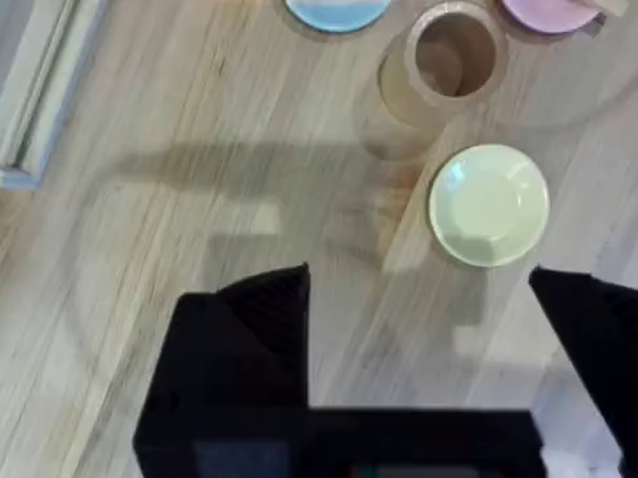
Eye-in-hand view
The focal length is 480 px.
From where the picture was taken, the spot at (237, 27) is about 0.306m away.
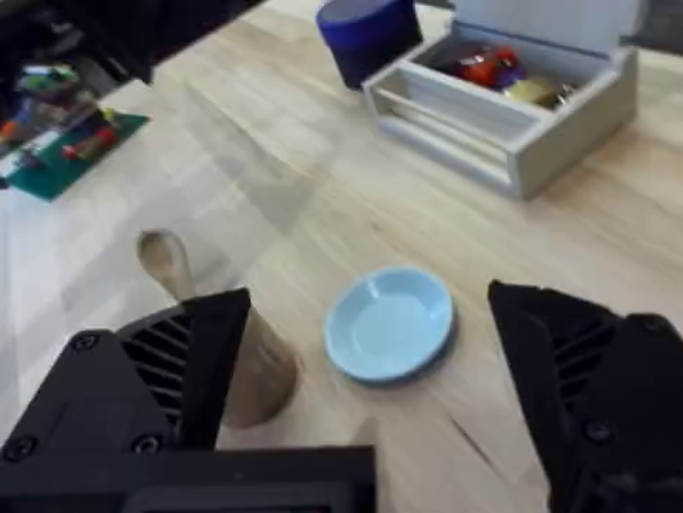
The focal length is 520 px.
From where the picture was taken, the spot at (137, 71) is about 0.322m away.
